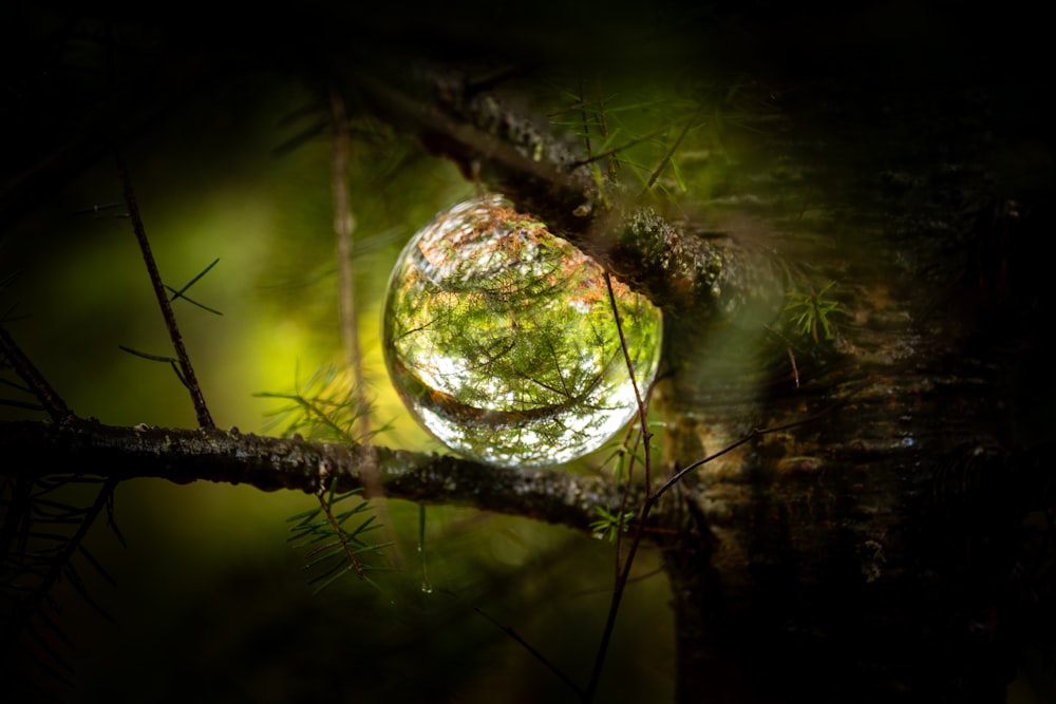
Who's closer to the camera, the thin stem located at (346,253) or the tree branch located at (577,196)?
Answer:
the tree branch
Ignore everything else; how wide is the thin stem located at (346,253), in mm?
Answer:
4 millimeters
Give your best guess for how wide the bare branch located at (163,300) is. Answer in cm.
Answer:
0.3 centimeters
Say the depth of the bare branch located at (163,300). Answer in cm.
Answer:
21.5 centimeters
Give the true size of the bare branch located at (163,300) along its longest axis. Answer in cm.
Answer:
8.2 centimeters
